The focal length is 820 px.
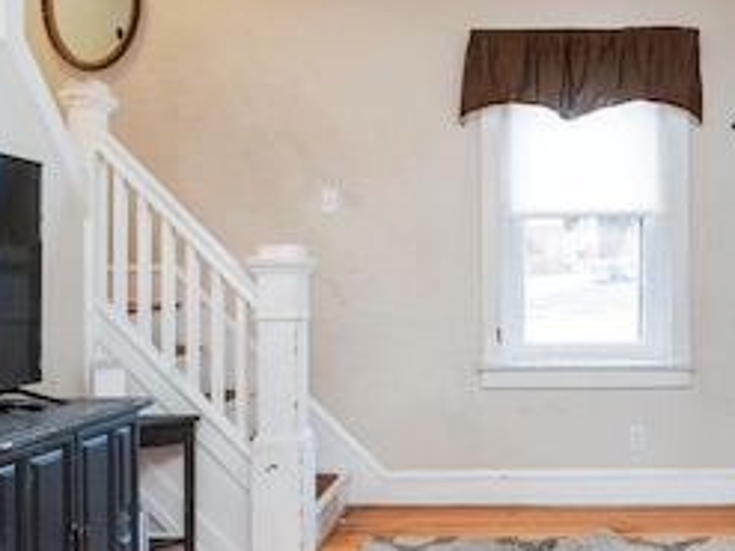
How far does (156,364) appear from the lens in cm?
338

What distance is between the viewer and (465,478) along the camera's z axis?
4.07 m

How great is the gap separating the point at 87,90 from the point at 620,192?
2375 mm

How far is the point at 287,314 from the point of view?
10.8 feet

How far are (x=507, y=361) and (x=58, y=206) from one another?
2064 millimetres

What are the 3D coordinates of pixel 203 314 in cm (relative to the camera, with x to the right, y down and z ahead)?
(-72, 19, 414)

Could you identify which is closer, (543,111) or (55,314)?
(55,314)

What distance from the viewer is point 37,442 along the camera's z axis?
7.45ft

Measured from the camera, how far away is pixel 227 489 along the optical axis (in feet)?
11.0

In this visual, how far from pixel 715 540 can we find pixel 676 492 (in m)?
0.58

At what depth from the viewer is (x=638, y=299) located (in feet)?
13.1

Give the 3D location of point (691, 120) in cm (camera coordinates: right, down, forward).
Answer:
(161, -77, 384)

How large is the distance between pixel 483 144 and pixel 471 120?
134mm

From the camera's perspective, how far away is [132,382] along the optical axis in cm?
339

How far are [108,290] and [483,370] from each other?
5.62 feet

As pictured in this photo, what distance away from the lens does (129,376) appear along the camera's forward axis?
11.1ft

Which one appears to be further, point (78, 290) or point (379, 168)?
point (379, 168)

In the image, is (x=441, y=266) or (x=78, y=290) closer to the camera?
(x=78, y=290)

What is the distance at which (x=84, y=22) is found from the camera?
4.34 m

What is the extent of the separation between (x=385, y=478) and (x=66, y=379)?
160cm

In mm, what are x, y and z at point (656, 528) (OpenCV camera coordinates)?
(1306, 1139, 3499)
